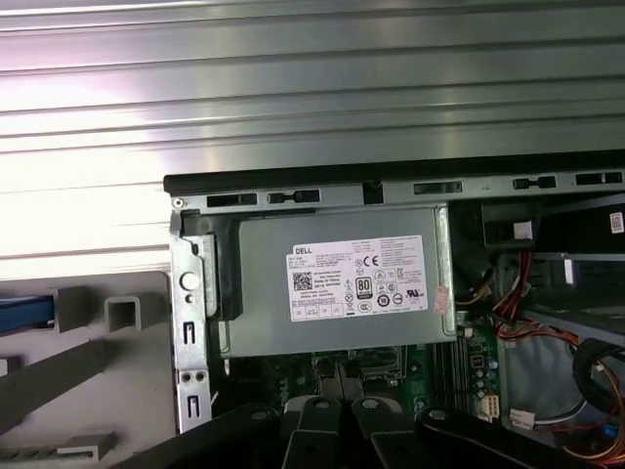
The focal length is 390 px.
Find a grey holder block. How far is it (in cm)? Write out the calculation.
Position in the image: (142, 312)
Endpoints: (104, 316), (164, 309)
Span in the image = √((164 − 104)² + (316 − 309)²) = 60 px
Physical span ≈ 5.4 cm
Distance = focal length × physical span / span in the image = 390 × 5.4 / 60 = 35.1 cm
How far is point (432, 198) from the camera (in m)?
0.211
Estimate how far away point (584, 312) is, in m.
0.297
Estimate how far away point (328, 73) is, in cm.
37.9
